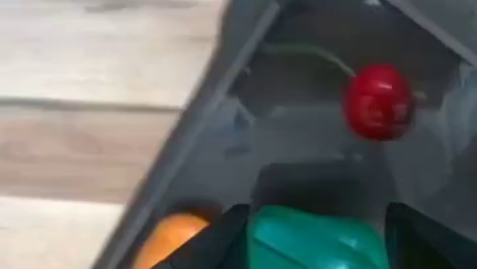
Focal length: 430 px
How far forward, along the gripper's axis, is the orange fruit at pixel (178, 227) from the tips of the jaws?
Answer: About 45 millimeters.
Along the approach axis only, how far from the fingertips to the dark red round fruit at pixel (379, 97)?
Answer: About 43 millimeters.
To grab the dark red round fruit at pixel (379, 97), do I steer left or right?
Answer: Right.
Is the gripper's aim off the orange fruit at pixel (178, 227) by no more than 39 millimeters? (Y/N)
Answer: N.
